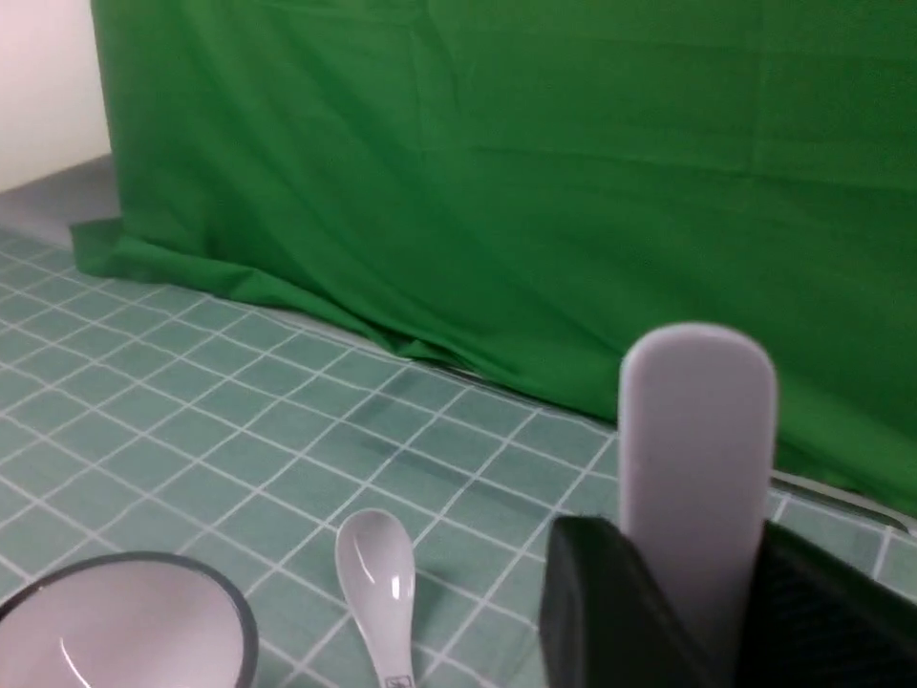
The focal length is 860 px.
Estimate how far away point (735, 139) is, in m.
0.447
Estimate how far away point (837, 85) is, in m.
0.409
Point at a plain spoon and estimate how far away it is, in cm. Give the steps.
Position in the image: (376, 574)
Endpoints: (346, 598), (413, 598)
Span in the image = 413 - 346 = 67 px
Physical span ≈ 3.2 cm
Depth = focal length * physical span / span in the image = 860 * 3.2 / 67 = 41.1 cm
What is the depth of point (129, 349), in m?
0.636
